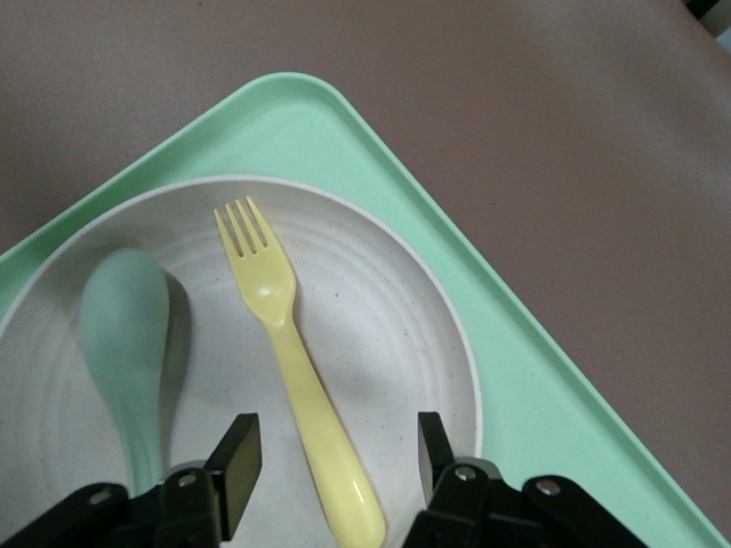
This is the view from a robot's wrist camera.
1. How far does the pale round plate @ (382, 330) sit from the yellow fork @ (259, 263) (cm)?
The estimated distance from the pale round plate @ (382, 330) to the yellow fork @ (259, 263) is 6.3 cm.
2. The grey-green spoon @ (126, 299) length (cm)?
A ruler laid along the grey-green spoon @ (126, 299) would read about 8.5 cm.
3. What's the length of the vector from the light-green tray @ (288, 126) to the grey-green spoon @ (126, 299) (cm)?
The light-green tray @ (288, 126) and the grey-green spoon @ (126, 299) are 11.2 cm apart.
